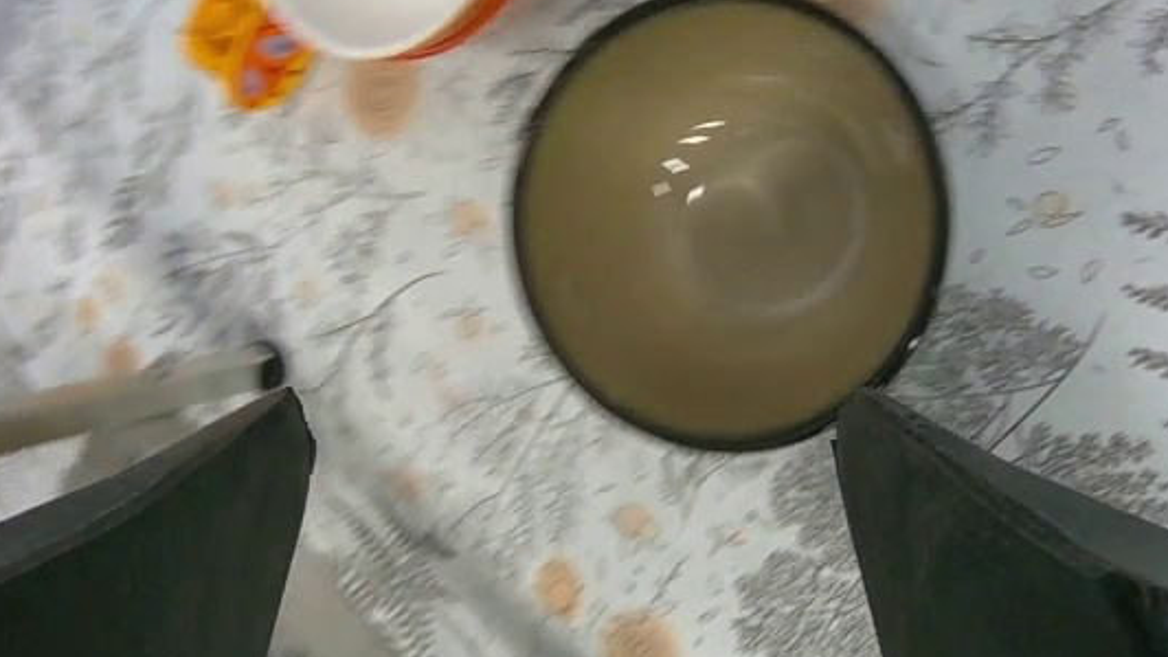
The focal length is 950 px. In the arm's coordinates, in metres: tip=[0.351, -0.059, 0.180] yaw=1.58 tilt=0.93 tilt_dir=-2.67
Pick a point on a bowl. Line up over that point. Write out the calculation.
Bowl: at (732, 192)
Where the gripper would land: (829, 323)
Gap right in the image ≈ -0.034 m
Gap up in the image ≈ 0.038 m
Image right, in the arm's axes = (cos(yaw), sin(yaw)) = (cos(1.58), sin(1.58)) = (-0.009, 1.000)
Image up, in the arm's axes = (-sin(yaw), cos(yaw)) = (-1.000, -0.009)
Move = gap right × image right + gap up × image up = -0.034 × (-0.009, 1.000) + 0.038 × (-1.000, -0.009) = (-0.038, -0.034) m
Goal = tip + move = (0.351, -0.059) + (-0.038, -0.034) = (0.313, -0.093) m
Length of the move = √((-0.038)² + (-0.034)²) = 0.051 m
Lined up before moving (within 0.02 m)? 0.051 ≥ 0.02, so no
